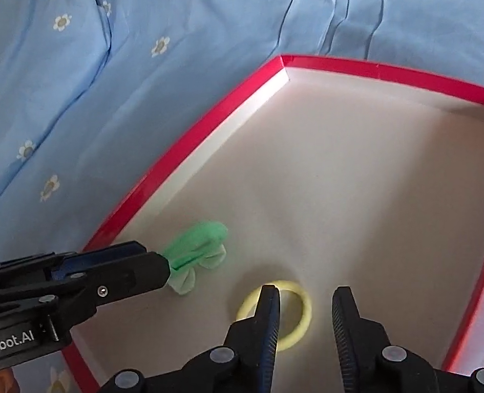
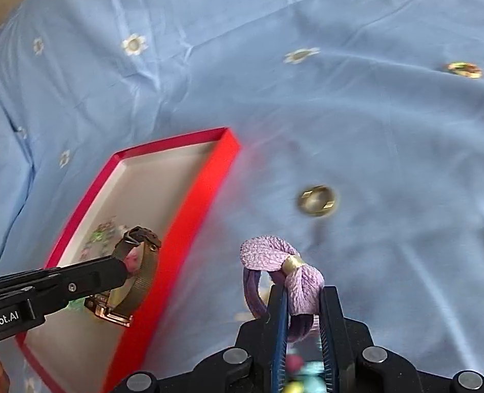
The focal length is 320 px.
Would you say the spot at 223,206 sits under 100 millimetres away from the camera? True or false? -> False
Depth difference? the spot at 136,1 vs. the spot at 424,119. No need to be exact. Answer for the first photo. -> 373 millimetres
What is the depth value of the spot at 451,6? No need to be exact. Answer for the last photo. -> 266 millimetres
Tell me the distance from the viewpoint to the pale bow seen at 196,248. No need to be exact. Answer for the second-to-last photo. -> 173 millimetres
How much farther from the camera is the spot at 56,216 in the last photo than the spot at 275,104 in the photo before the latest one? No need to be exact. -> 242 millimetres
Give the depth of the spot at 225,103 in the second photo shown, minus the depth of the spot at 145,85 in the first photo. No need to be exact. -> -74 millimetres
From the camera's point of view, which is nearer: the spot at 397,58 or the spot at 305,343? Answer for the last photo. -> The spot at 305,343
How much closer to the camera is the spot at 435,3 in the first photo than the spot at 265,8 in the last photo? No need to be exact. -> 159 millimetres
